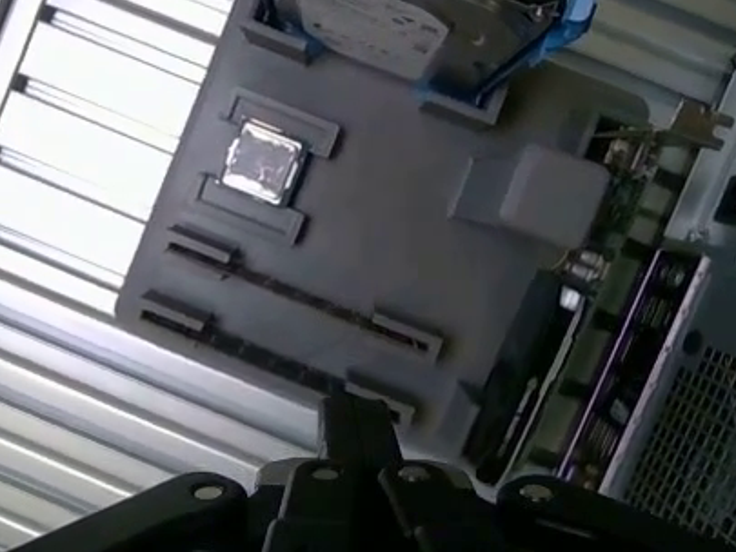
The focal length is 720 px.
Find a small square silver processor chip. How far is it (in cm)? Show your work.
Pixel: (262, 160)
Edges: (230, 149), (297, 177)
Span in the image = sqrt((297 - 230)**2 + (177 - 149)**2) = 73 px
Real span ~ 3.6 cm
Distance = focal length * real span / span in the image = 720 * 3.6 / 73 = 35.5 cm
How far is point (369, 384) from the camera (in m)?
0.366
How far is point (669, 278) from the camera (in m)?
0.335
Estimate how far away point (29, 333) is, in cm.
38.1
